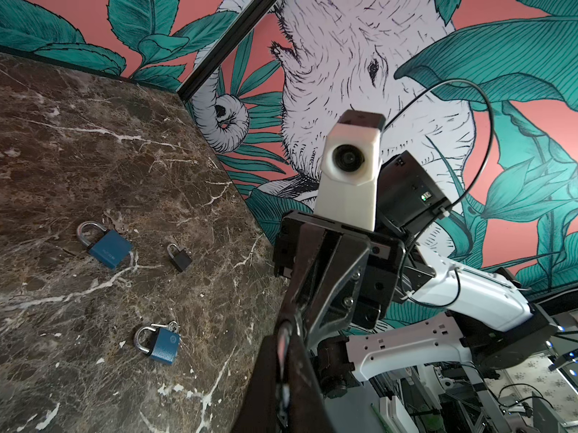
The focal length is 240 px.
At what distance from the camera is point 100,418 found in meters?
0.27

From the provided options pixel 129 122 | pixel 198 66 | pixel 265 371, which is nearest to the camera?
pixel 265 371

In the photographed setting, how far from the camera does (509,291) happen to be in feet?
1.16

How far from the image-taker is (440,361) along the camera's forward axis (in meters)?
0.42

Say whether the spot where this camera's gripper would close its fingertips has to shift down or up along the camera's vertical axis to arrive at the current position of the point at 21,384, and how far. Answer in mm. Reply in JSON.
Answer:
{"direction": "down", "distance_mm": 105}

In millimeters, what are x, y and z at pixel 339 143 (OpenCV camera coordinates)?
(32, -44, 155)

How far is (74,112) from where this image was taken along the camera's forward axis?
407 mm

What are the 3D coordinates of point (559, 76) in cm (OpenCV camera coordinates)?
(56.7, -27.6, 52.3)

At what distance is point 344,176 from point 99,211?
388 mm

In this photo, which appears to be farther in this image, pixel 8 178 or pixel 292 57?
pixel 292 57

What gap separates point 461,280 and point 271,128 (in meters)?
0.59

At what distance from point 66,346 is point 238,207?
465 mm

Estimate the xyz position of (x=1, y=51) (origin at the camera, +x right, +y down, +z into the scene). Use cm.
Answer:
(-44.7, -24.1, 35.3)

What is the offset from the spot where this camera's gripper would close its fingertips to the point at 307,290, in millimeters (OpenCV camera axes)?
(16, -6, 56)

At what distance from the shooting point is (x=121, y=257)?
1.140 ft

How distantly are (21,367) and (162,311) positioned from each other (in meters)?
0.16

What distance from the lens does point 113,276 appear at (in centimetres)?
34.2

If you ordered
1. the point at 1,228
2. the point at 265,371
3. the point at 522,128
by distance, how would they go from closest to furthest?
1. the point at 265,371
2. the point at 1,228
3. the point at 522,128

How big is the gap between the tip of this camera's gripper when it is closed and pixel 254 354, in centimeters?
45.2

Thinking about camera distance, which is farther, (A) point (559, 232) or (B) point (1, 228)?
(A) point (559, 232)

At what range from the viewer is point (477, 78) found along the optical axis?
0.56 metres

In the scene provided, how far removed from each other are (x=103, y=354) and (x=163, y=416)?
0.11 m

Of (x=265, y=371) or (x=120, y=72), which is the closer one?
(x=265, y=371)

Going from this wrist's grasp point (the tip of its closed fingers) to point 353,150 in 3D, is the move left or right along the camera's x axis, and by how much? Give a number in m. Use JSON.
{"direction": "right", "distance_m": 0.046}

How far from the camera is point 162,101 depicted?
0.63m

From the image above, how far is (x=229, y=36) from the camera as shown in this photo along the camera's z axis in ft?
2.23

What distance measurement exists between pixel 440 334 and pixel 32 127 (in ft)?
2.31
